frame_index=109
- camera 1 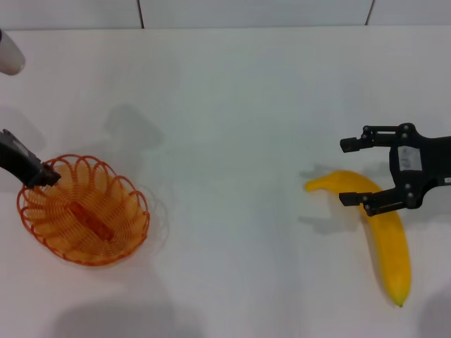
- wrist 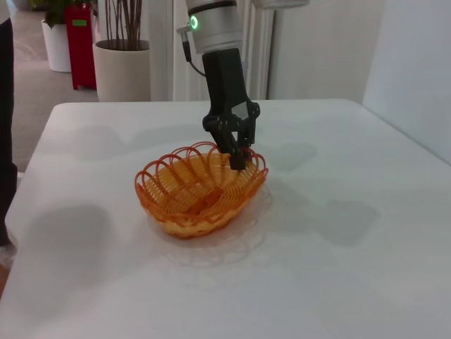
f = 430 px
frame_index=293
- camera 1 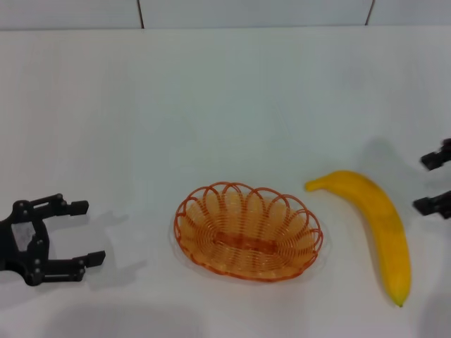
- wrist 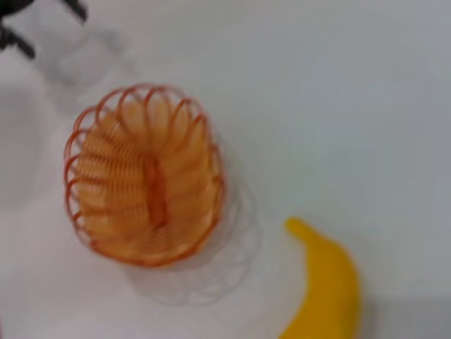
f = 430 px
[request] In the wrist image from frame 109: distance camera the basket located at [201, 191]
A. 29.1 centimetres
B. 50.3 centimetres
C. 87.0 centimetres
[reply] B
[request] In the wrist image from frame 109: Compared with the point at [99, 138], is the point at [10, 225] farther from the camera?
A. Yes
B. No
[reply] B
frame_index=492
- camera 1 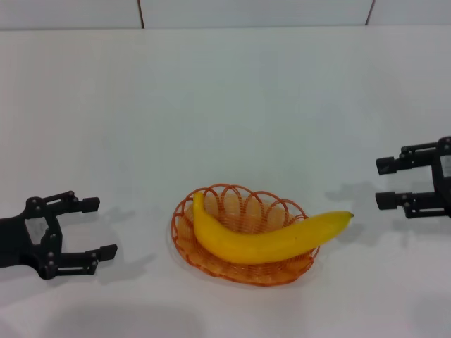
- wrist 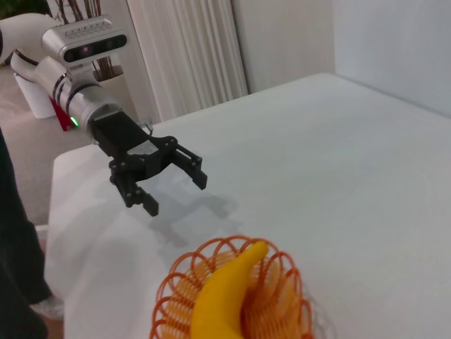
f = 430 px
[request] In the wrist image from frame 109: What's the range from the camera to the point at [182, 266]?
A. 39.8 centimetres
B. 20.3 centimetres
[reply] A
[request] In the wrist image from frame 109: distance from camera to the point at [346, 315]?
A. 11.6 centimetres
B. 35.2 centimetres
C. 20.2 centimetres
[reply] B
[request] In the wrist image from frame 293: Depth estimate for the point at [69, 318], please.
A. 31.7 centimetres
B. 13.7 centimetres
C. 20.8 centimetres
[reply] A
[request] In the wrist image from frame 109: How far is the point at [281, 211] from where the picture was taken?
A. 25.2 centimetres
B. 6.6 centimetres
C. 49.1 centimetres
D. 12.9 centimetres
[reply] C
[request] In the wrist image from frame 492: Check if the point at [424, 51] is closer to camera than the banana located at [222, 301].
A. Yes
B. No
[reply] B
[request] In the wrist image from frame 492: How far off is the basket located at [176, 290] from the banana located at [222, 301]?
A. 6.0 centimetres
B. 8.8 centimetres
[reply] A
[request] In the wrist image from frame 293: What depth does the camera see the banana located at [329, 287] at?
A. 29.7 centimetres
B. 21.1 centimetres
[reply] A
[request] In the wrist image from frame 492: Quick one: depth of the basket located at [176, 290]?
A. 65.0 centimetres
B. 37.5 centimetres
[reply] B
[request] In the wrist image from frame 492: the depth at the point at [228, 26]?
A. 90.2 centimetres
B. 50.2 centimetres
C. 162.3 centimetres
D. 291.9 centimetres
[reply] C
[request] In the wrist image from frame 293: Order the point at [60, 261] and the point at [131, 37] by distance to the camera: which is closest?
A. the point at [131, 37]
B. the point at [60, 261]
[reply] B
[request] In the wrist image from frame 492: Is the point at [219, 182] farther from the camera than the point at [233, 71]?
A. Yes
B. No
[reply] B
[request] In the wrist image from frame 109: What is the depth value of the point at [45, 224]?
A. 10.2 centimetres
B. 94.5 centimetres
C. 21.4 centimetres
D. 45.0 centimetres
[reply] D
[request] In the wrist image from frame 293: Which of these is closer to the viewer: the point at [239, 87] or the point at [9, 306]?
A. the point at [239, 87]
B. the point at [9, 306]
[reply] B
